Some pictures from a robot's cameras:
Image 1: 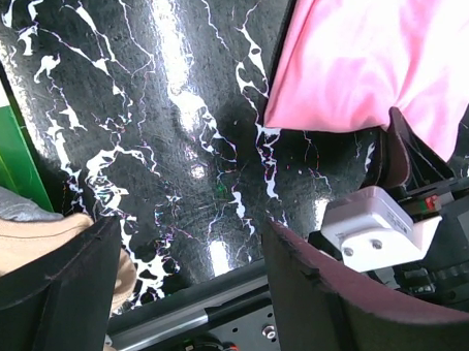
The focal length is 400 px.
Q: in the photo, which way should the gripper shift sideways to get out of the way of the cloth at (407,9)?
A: Left.
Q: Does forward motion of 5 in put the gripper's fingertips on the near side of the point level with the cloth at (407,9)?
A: Yes.
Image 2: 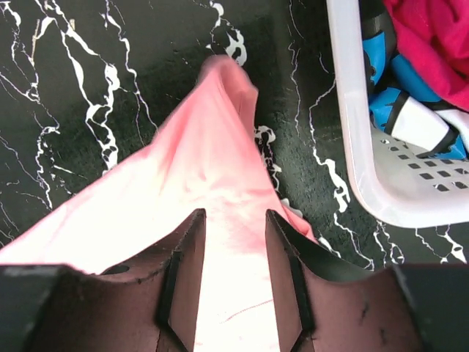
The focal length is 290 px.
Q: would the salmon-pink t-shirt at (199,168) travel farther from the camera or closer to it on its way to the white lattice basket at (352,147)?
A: Closer.
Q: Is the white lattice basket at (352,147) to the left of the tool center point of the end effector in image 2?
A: No.
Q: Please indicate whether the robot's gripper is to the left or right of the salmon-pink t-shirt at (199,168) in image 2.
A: Right.
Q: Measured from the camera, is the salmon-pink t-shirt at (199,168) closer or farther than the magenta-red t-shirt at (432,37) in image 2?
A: Farther.
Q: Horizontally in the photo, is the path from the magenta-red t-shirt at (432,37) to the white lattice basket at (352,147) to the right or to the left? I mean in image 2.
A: Left.
